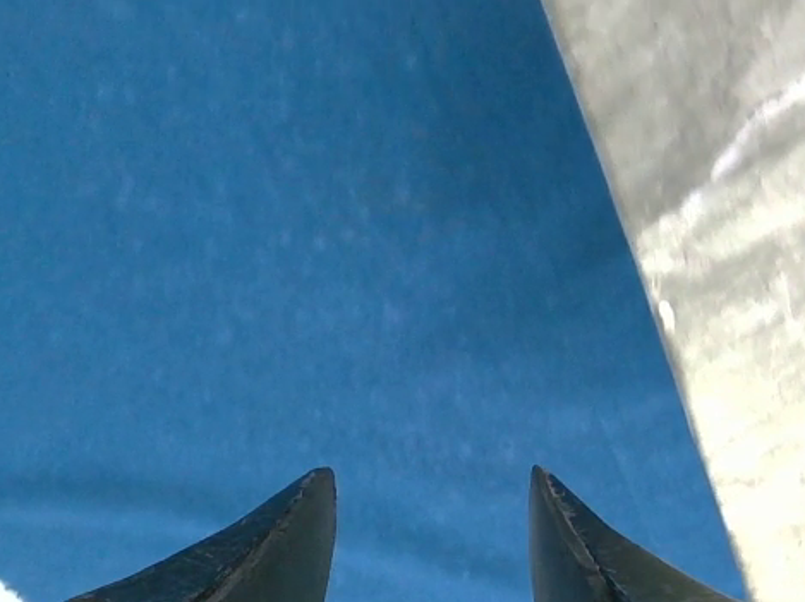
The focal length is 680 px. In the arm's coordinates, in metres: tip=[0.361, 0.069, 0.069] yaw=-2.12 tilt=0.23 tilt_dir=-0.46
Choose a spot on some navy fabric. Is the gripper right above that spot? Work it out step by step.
Navy fabric: pixel (223, 244)
Where the gripper would land: (441, 346)
Offset right in the image ≈ -0.056 m
Offset up in the image ≈ 0.032 m
Image right, in the arm's axes = (cos(yaw), sin(yaw)) = (cos(-2.12), sin(-2.12)) = (-0.522, -0.853)
Image up, in the arm's axes = (-sin(yaw), cos(yaw)) = (0.853, -0.522)
Move = offset right × image right + offset up × image up = -0.056 × (-0.522, -0.853) + 0.032 × (0.853, -0.522) = (0.057, 0.031) m
Goal = tip + move = (0.361, 0.069) + (0.057, 0.031) = (0.418, 0.100) m
Length of the move = √(0.057² + 0.031²) = 0.065 m
Lined up (within 0.02 m)? 0.065 ≥ 0.02, so no
